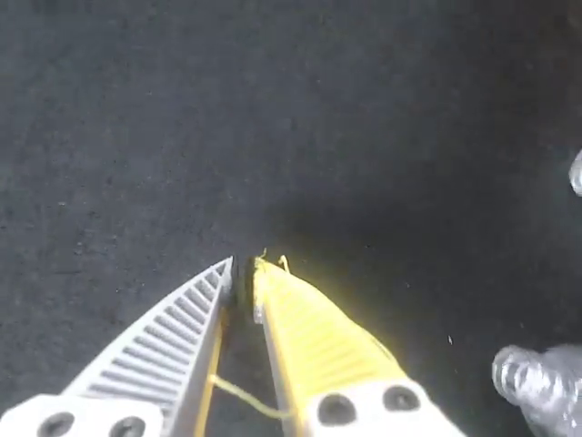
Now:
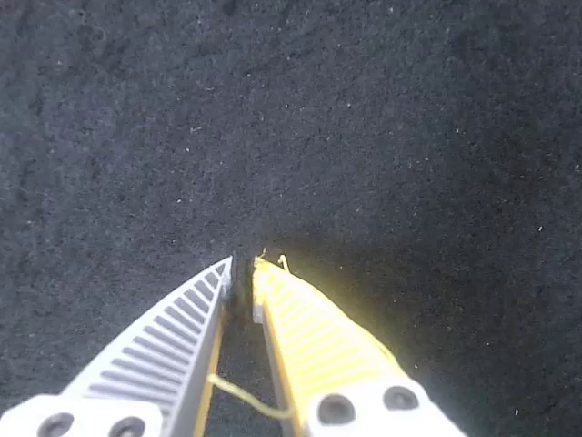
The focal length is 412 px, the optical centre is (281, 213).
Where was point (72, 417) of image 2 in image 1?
on the gripper
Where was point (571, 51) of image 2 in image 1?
out of view
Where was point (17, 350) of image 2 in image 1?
out of view
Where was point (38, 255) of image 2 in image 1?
out of view
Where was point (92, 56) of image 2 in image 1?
out of view
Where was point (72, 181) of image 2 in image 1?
out of view
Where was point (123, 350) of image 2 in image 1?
on the gripper
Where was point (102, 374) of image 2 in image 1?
on the gripper
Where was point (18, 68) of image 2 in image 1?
out of view
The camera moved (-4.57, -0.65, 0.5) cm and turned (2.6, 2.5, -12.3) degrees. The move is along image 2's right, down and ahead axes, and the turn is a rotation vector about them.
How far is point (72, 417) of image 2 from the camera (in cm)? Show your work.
Same point in image 1: it moves with the camera, so can't triangulate
Depth by eye: about 7.1 cm
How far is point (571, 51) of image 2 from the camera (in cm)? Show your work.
Same point in image 1: out of view, so can't triangulate
Depth by eye: about 14.1 cm
